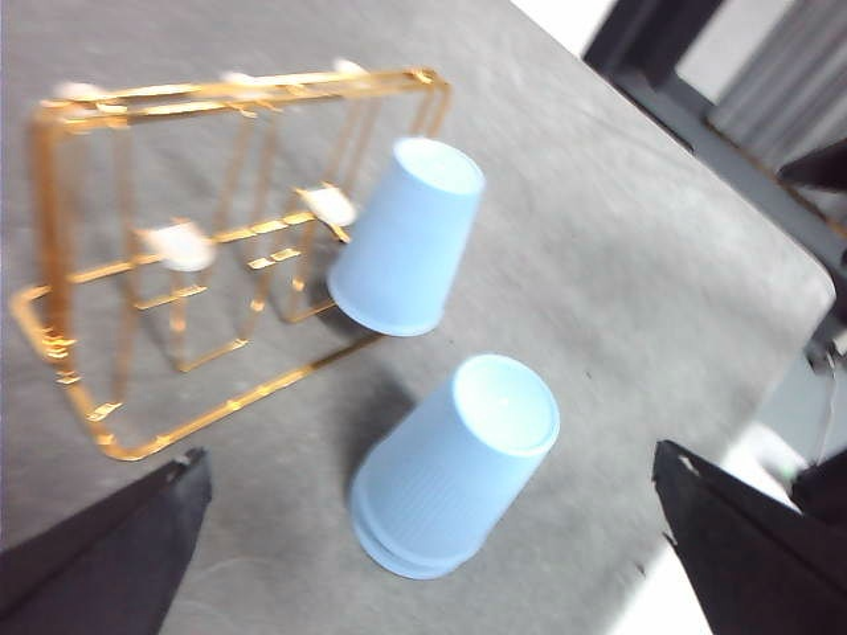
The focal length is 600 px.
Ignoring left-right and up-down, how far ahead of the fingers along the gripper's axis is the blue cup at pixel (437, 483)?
Something like 14.0 cm.
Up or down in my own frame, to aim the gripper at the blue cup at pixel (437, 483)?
Move the gripper down.
